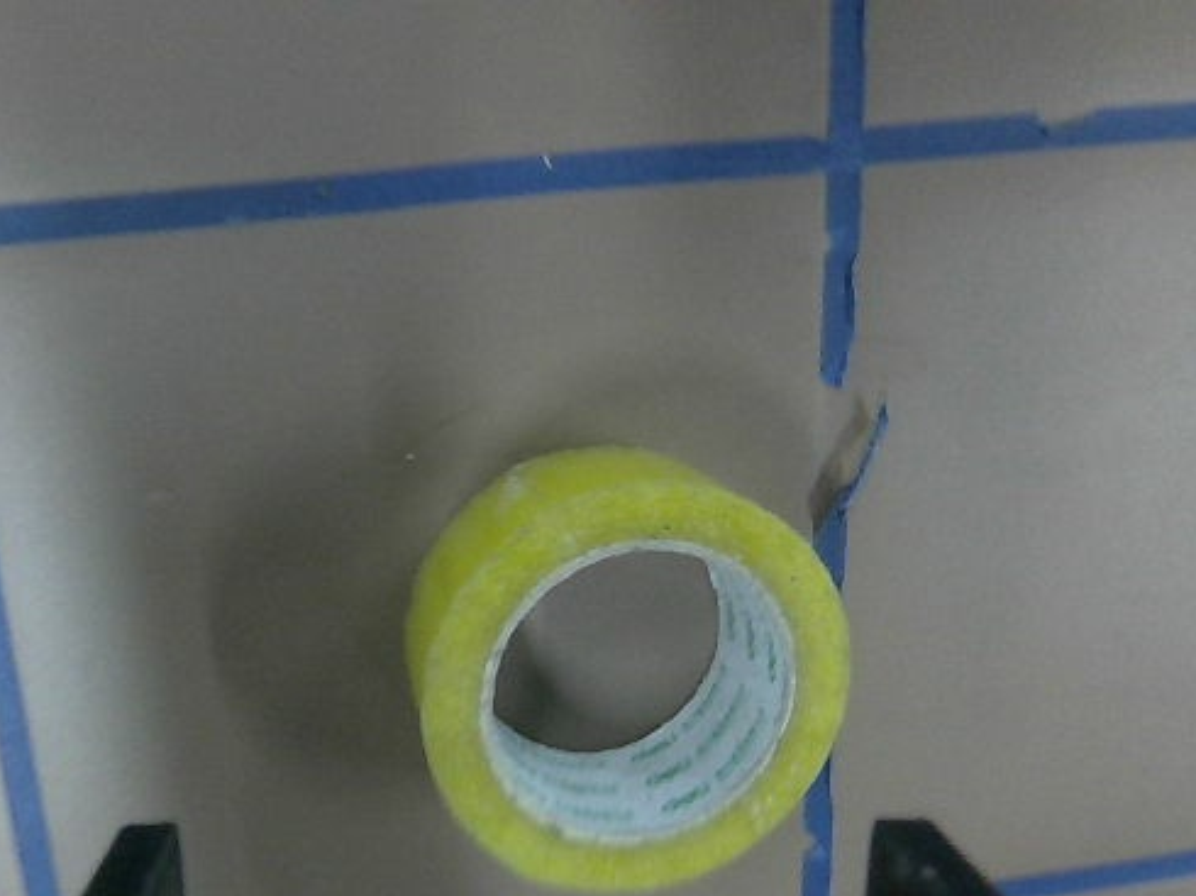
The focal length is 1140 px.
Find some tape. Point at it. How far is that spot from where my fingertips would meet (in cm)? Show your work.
Where the fingertips would meet: pixel (522, 858), depth ≈ 15.9 cm
Tape: pixel (640, 816), depth ≈ 30.9 cm
Ahead = object depth - fingertip depth = 30.9 - 15.9 = 15.0 cm
Right of the fingertips ≈ 4.3 cm
Down from the fingertips ≈ 2.5 cm
Distance = √(ahead² + right² + down²) = √(15.0² + 4.3² + 2.5²) = 15.8 cm
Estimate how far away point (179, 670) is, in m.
0.323
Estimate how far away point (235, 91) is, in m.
0.281
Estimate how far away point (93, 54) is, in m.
0.275
